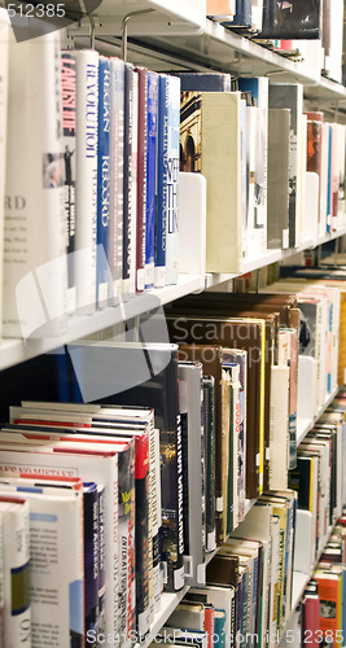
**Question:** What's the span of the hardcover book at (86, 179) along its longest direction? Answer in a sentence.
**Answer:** The true length of the hardcover book at (86, 179), not its pixel size, is 0.24 meters.

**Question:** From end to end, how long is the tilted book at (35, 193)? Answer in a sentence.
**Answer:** In the real world, the longest dimension of the tilted book at (35, 193) is about 0.25 meters.

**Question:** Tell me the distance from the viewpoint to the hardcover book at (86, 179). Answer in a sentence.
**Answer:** The z-distance from the camera to the hardcover book at (86, 179) is 1.23 meters.

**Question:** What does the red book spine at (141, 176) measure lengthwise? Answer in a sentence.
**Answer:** In real life, the red book spine at (141, 176) is about 0.23 meters long.

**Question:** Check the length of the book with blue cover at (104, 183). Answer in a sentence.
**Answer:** Physically, the book with blue cover at (104, 183) is about 0.24 meters in length.

